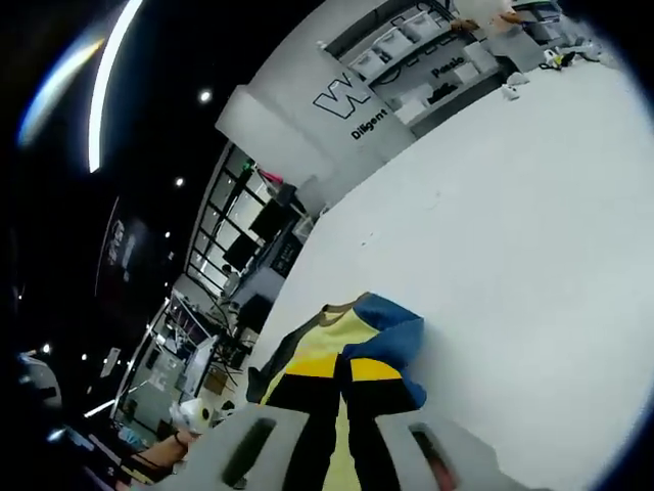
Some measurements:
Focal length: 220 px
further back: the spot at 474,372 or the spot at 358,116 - the spot at 358,116
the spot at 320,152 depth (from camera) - 237 cm
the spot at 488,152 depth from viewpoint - 36 cm
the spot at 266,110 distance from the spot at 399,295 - 268 cm
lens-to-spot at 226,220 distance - 417 cm
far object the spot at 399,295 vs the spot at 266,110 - the spot at 266,110
